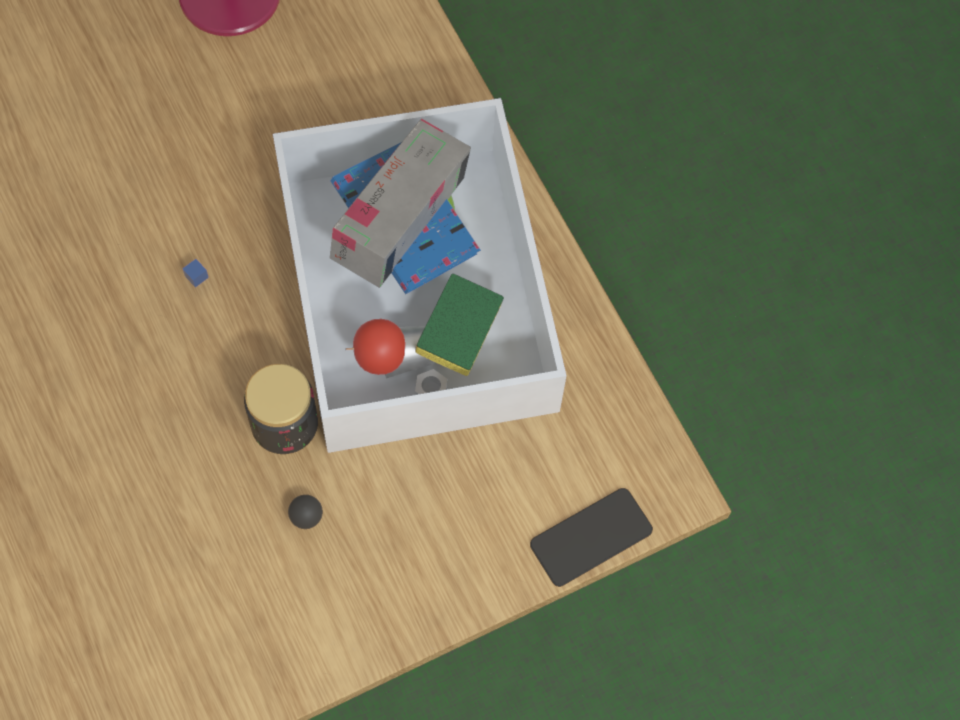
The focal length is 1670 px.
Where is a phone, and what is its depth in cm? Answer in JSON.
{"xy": [591, 537], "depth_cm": 207.1}
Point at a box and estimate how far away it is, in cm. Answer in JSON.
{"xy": [399, 202], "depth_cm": 206.8}
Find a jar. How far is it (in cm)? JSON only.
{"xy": [281, 409], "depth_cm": 202.2}
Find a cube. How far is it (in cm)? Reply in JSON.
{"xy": [195, 273], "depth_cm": 218.4}
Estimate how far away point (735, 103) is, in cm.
337.2
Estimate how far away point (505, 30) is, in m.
3.427
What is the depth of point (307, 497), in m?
2.051
